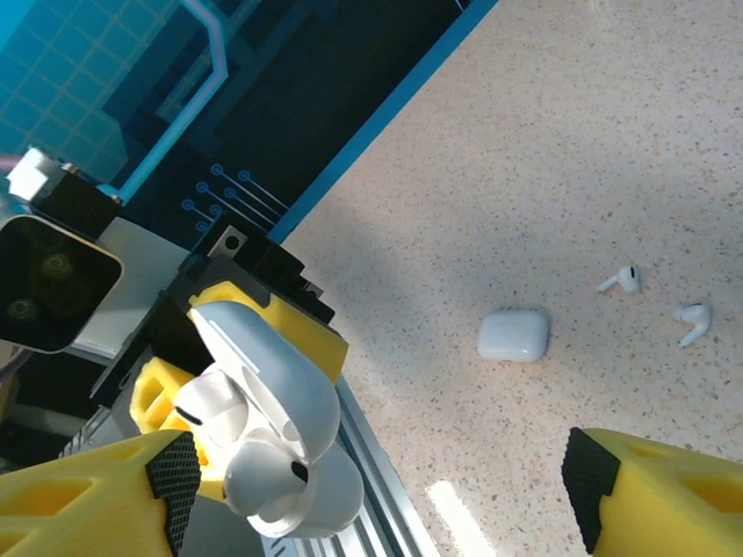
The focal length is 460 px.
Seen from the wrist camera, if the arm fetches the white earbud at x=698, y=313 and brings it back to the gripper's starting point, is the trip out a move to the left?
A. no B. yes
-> A.
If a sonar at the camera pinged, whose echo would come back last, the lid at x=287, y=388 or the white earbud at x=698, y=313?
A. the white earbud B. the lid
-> A.
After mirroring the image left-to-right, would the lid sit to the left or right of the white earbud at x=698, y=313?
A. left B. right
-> B.
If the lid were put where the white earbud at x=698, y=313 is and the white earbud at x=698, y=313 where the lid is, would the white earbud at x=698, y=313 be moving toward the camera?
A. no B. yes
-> B.
